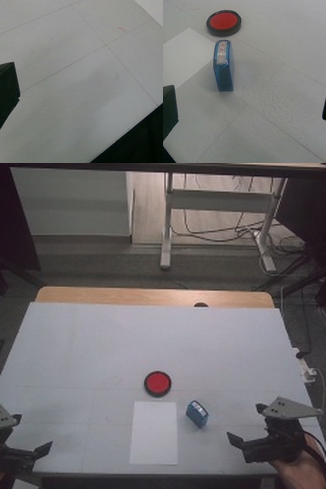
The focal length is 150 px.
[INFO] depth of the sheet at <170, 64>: 0.246 m
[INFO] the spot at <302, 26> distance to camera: 0.289 m
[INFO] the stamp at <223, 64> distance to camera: 0.170 m
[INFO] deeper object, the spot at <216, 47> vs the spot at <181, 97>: the spot at <181, 97>
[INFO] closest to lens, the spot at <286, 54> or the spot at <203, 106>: the spot at <203, 106>
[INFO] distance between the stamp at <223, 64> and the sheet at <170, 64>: 0.129 m
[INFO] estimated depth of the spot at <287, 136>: 0.178 m
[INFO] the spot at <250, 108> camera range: 0.198 m
